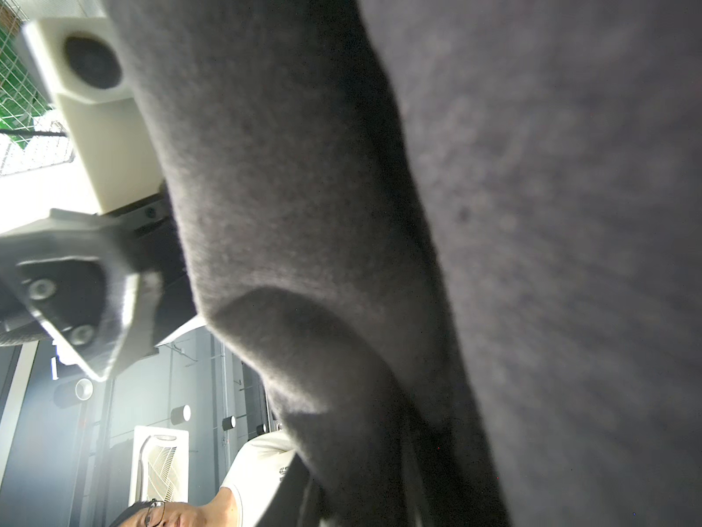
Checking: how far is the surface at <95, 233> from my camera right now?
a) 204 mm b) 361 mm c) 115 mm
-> c) 115 mm
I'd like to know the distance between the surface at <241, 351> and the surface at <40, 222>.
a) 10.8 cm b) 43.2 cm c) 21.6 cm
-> a) 10.8 cm
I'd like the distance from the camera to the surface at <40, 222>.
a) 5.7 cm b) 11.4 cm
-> b) 11.4 cm
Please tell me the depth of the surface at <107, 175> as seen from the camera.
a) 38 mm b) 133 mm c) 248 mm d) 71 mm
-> b) 133 mm
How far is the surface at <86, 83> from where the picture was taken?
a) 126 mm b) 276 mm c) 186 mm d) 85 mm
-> a) 126 mm
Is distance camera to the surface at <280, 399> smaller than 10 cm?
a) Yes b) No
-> a) Yes
